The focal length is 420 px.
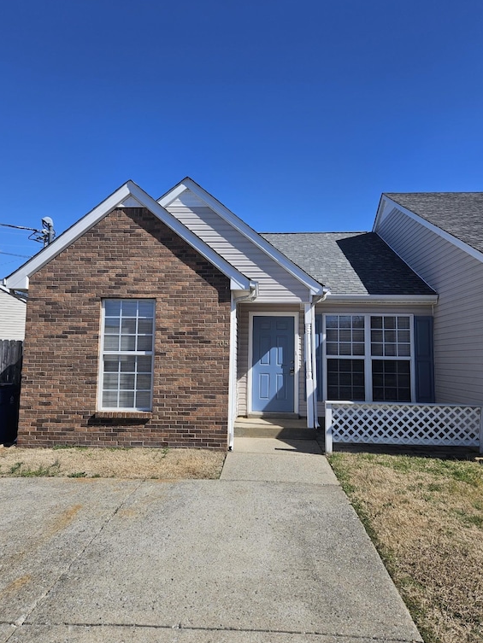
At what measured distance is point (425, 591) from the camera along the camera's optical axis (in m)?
3.33

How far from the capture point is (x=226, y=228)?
31.5 ft

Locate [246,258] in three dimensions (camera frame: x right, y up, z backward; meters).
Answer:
(0.11, 1.41, -9.27)

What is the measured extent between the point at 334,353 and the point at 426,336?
2.26 metres

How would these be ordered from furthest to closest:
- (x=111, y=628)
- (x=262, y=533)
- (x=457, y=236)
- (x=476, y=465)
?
(x=457, y=236) → (x=476, y=465) → (x=262, y=533) → (x=111, y=628)

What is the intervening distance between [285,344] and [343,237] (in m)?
5.58

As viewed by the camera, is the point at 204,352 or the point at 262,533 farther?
the point at 204,352

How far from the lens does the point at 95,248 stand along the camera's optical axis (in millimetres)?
7942

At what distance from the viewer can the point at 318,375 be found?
10.2 meters

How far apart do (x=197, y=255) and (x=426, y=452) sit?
5804 millimetres

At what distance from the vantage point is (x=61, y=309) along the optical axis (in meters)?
7.84

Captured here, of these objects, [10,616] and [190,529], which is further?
[190,529]

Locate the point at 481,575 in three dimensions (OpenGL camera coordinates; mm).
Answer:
(2025, -2148, -3554)

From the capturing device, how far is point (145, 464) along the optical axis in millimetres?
6608

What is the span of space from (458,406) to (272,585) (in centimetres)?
616

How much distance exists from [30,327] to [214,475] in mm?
4491

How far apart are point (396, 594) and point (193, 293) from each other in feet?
18.6

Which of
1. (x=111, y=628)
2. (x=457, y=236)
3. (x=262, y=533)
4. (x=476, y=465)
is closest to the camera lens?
(x=111, y=628)

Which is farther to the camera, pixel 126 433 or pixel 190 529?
pixel 126 433

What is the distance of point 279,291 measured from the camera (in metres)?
9.02

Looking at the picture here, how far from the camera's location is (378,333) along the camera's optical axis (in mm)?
10331

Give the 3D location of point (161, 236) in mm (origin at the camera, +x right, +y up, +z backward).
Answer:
(-1519, 1632, -7907)

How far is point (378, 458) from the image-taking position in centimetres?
746
